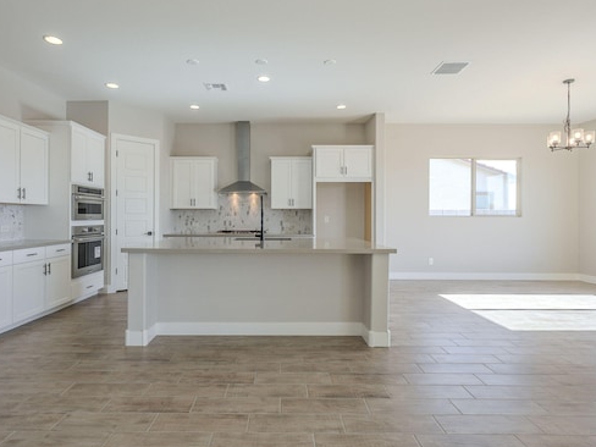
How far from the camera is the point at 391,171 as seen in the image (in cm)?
737

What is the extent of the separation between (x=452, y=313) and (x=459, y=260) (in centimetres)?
286

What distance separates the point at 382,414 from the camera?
7.65ft

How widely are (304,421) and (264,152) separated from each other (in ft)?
18.1

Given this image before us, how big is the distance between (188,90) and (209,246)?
2.69m

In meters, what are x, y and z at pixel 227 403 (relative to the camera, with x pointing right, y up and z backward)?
(-0.43, -1.10, -2.41)

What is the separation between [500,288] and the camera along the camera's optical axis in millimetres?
6500

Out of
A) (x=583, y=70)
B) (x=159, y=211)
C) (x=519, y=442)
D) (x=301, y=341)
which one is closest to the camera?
(x=519, y=442)

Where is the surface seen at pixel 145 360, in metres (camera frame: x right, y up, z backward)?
(-1.21, -1.08, -3.08)

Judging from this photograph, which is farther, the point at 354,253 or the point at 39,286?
the point at 39,286

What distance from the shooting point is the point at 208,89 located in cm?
515

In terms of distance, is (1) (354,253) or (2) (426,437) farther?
(1) (354,253)

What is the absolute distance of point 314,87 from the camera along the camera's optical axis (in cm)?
511

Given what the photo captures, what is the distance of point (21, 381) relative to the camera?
8.69 feet

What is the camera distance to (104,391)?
253cm

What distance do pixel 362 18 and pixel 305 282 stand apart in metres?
2.40

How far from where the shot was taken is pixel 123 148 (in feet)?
19.2

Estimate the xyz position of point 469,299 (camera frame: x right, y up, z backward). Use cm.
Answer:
(237, -105, -563)

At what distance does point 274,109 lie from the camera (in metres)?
6.15

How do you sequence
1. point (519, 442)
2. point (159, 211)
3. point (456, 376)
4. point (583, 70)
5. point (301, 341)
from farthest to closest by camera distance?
point (159, 211) > point (583, 70) > point (301, 341) > point (456, 376) > point (519, 442)

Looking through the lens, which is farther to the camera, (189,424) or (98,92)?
(98,92)

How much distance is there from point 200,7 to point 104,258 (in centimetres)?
394

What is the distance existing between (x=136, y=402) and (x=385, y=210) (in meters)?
5.44
